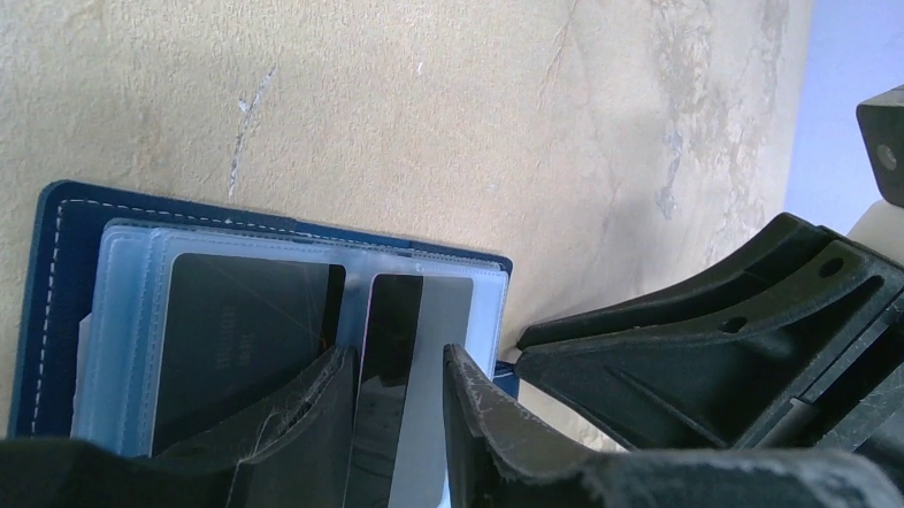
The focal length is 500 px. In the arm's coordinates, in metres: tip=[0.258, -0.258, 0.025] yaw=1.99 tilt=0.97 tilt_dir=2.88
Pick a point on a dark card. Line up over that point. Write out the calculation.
Dark card: pixel (240, 337)
Going straight down, the gripper lands at: (387, 352)
Offset right in the image ≈ -0.045 m
Offset up in the image ≈ 0.012 m
Image right, in the arm's axes = (cos(yaw), sin(yaw)) = (cos(1.99), sin(1.99)) = (-0.407, 0.913)
Image up, in the arm's axes = (-sin(yaw), cos(yaw)) = (-0.913, -0.407)
Move = offset right * image right + offset up * image up = -0.045 * (-0.407, 0.913) + 0.012 * (-0.913, -0.407) = (0.007, -0.046) m
New position = tip + move = (0.258, -0.258) + (0.007, -0.046) = (0.265, -0.304) m
Distance to move = sqrt(0.007^2 + (-0.046)^2) = 0.047 m
Already lined up (within 0.02 m)? 0.047 >= 0.02, so no
